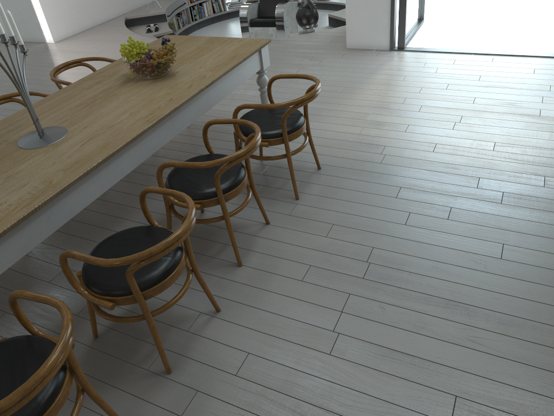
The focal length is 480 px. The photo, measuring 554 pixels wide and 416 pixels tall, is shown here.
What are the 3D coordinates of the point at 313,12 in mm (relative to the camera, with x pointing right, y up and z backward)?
(503, 2489, -6607)

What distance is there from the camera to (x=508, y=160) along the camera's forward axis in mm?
3408

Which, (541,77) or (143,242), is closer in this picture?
(143,242)

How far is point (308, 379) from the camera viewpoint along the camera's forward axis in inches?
84.1

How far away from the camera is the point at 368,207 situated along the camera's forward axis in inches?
123

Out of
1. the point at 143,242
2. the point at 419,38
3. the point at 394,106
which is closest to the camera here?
the point at 143,242

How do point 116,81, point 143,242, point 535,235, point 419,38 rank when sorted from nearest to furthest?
point 143,242, point 535,235, point 116,81, point 419,38

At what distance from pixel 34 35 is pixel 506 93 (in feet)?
22.5

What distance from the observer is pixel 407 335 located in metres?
2.27

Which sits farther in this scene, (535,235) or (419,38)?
(419,38)

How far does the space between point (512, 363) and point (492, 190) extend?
1340mm

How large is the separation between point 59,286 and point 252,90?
9.49 ft

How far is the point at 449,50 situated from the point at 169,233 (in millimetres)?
4234

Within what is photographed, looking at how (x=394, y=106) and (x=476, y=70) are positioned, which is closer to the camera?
(x=394, y=106)

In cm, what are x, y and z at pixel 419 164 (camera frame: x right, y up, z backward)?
(103, 21, -348)

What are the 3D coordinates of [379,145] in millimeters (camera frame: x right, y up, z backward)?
(806, 378, -3771)

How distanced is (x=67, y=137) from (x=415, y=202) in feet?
6.99

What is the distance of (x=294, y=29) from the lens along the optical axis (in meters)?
8.55

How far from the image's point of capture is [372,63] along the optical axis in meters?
5.24

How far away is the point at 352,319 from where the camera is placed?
2385mm

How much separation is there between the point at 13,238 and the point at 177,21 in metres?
8.03

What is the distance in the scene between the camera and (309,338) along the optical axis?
7.61 feet

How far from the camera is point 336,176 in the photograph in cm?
347
